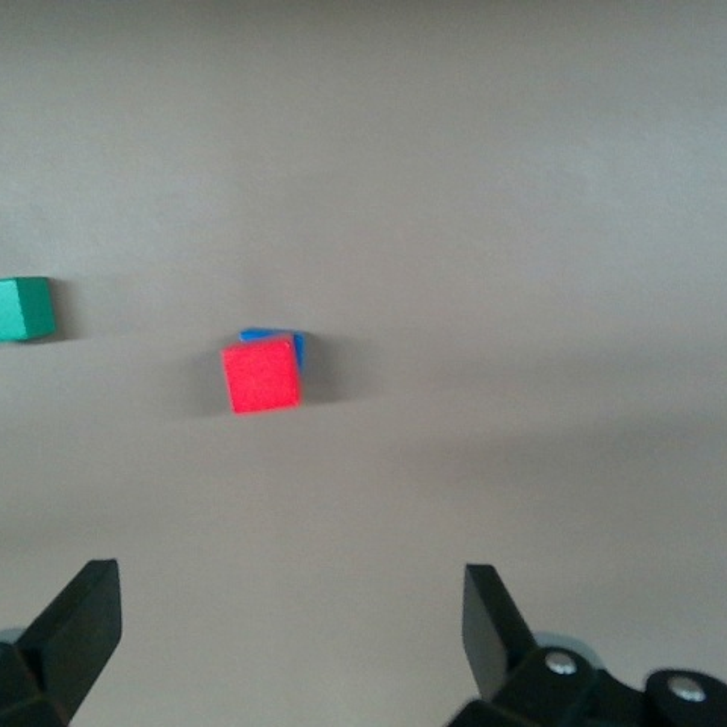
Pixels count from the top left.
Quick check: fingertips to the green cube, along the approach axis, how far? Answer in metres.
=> 0.31 m
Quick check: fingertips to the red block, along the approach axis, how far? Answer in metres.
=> 0.27 m
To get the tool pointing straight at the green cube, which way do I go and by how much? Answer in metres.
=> left by 0.25 m / up by 0.07 m
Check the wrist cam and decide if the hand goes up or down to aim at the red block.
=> up
